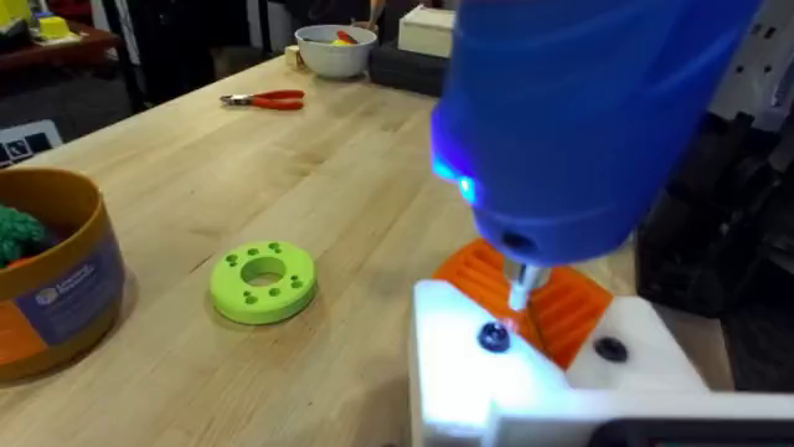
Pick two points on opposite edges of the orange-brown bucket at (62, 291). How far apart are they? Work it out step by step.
Real size ≈ 14.6 cm
Opposite edges: (62, 170), (62, 364)
Size in pixels = 364 - 170 = 194 px
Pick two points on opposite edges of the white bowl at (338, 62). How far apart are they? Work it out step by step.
Real size ≈ 12.4 cm
Opposite edges: (300, 51), (369, 51)
Size in pixels = 369 - 300 = 69 px
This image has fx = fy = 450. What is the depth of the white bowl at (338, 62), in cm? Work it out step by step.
Depth = focal length · real size / size in pixels = 450 · 12.4 / 69 = 80.9 cm
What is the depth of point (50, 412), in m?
0.295
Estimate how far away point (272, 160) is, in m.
0.589
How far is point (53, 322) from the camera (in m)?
0.296
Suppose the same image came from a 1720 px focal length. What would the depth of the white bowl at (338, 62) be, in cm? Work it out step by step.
Depth = focal length · real size / size in pixels = 1720 · 12.4 / 69 = 309.1 cm
